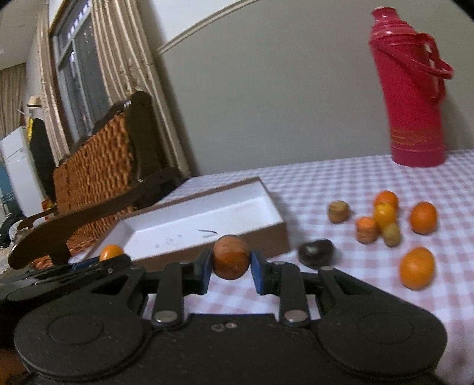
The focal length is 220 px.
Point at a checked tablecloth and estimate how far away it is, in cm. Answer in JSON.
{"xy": [340, 180], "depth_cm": 41.1}
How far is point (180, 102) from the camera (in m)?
0.77
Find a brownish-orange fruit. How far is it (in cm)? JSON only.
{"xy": [231, 257], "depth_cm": 12.7}
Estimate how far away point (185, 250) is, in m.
0.25
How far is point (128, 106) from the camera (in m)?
0.69
